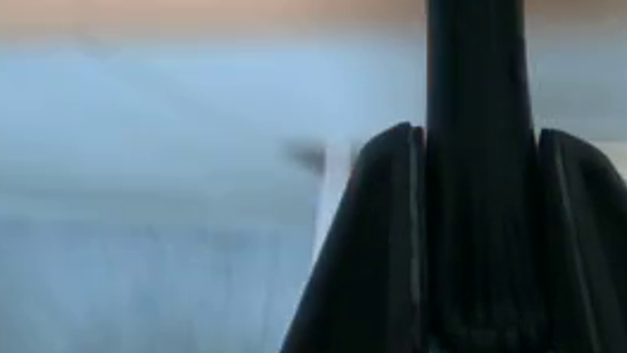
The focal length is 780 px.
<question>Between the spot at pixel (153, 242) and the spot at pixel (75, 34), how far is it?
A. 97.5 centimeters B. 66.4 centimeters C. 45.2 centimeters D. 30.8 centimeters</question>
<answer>A. 97.5 centimeters</answer>
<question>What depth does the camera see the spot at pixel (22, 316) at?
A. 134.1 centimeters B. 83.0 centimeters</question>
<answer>A. 134.1 centimeters</answer>
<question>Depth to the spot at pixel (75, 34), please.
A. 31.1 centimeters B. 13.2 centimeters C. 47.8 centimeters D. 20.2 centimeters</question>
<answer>A. 31.1 centimeters</answer>
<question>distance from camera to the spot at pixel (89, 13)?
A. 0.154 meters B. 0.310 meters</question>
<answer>B. 0.310 meters</answer>
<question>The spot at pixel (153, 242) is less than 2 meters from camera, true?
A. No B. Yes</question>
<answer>B. Yes</answer>
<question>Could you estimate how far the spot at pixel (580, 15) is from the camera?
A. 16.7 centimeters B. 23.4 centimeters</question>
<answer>B. 23.4 centimeters</answer>
